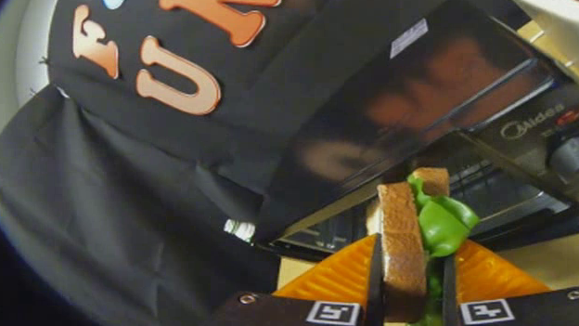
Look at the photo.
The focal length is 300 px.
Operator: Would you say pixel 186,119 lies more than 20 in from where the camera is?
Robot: yes
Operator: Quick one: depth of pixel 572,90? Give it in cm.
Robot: 7.3
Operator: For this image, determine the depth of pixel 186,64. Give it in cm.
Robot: 88.4
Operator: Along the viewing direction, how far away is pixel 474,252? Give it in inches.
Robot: 4.1
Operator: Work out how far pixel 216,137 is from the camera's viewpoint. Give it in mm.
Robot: 1131
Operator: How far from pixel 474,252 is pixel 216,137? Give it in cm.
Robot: 109.6
